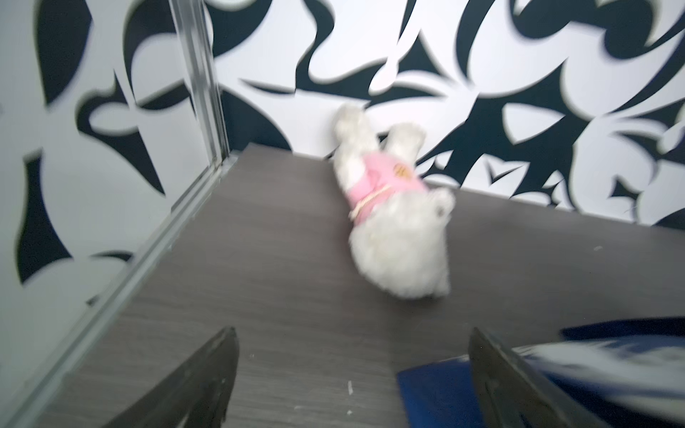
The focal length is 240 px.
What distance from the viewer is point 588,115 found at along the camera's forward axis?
444mm

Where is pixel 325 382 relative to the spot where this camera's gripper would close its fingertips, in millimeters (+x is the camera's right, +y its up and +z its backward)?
(-23, -110, -137)

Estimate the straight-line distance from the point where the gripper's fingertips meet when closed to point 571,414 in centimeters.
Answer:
6.5

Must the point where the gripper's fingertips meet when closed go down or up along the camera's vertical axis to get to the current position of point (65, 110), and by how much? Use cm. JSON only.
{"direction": "up", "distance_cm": 14.2}

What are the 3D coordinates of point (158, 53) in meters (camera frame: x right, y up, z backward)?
(-0.276, 0.206, -0.344)

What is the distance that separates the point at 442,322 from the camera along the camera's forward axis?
297 mm

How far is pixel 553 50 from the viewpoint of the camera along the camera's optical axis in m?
0.39

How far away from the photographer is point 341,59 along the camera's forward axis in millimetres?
395

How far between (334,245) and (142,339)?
22.4 cm

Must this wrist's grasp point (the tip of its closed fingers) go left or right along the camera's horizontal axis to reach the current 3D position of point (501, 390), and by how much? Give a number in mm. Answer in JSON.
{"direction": "right", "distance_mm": 44}

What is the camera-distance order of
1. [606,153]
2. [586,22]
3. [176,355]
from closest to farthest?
[176,355] → [586,22] → [606,153]

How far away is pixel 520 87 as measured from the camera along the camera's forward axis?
0.42 m

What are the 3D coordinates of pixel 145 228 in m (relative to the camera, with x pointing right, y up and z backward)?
(-0.312, -0.033, -0.366)

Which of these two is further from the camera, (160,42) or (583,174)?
(583,174)

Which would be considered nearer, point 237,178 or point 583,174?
point 237,178

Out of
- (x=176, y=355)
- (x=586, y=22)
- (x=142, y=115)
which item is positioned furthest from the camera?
(x=586, y=22)

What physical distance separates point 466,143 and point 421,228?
0.30 meters

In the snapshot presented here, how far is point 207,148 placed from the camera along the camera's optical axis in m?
0.46

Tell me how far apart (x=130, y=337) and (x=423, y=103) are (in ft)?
1.64

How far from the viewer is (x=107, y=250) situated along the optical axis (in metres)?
0.31

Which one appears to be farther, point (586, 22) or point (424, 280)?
point (586, 22)

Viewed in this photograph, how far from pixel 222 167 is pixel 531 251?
0.58 meters

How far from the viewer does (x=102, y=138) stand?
284 mm

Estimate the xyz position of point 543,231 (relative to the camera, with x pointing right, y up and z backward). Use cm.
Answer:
(38.9, -4.8, -47.9)

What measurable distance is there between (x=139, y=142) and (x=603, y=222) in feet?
2.98

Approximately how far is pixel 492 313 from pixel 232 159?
1.659 ft

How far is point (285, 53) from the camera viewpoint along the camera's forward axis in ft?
1.28
